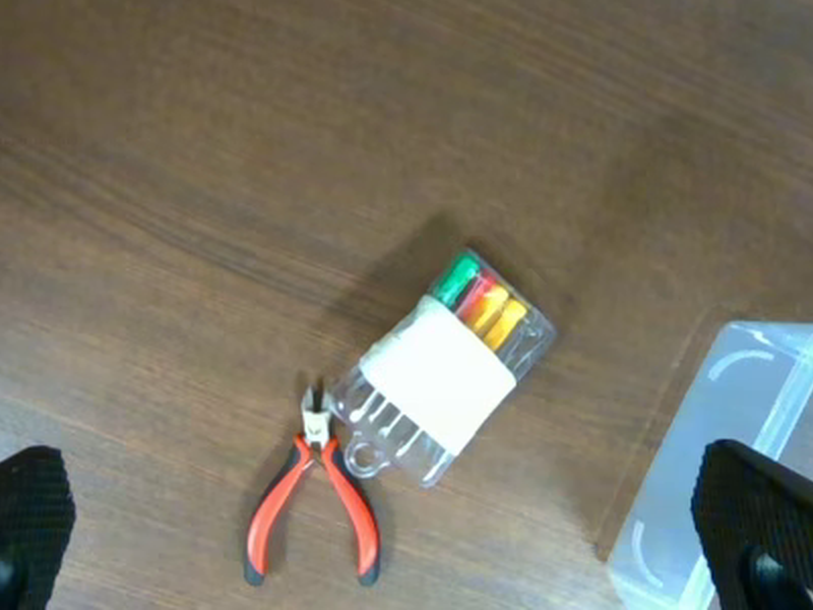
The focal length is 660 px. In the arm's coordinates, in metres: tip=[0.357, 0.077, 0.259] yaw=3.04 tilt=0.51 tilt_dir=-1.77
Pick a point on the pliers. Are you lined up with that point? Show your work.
Pliers: pixel (316, 438)
Where the gripper would land: (361, 329)
Error right in the image ≈ -0.023 m
Error up in the image ≈ -0.057 m
Image right, in the arm's axes = (cos(yaw), sin(yaw)) = (cos(3.04), sin(3.04)) = (-0.995, 0.101)
Image up, in the arm's axes = (-sin(yaw), cos(yaw)) = (-0.101, -0.995)
Move = error right * image right + error up * image up = -0.023 * (-0.995, 0.101) + (-0.057) * (-0.101, -0.995) = (0.029, 0.054) m
Goal = tip + move = (0.357, 0.077) + (0.029, 0.054) = (0.386, 0.131) m
Distance to move = sqrt(0.029^2 + 0.054^2) = 0.061 m
Lined up (within 0.02 m)? 0.061 >= 0.02, so no
